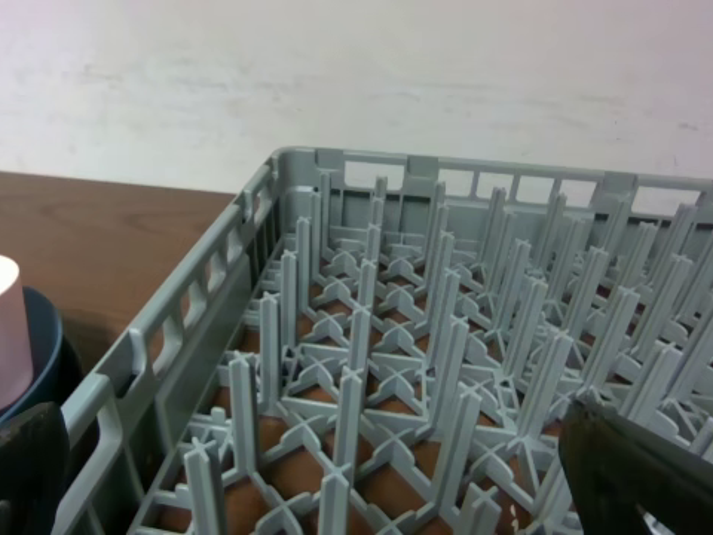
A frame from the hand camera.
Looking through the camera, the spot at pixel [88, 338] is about 0.362m away.
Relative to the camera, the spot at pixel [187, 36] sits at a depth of 0.542m.
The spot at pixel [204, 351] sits 0.312m from the camera.
